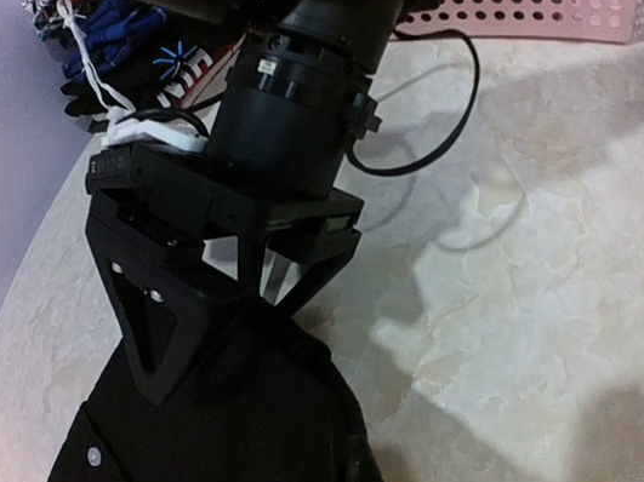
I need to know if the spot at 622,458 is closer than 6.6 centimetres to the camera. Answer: No
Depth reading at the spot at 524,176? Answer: 21.8 centimetres
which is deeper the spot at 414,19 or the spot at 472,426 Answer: The spot at 414,19
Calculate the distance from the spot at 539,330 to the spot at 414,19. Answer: 25.4 centimetres
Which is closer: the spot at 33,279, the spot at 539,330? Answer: The spot at 539,330
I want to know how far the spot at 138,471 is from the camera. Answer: 18.8 centimetres
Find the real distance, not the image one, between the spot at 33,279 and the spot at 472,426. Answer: 46.3 centimetres
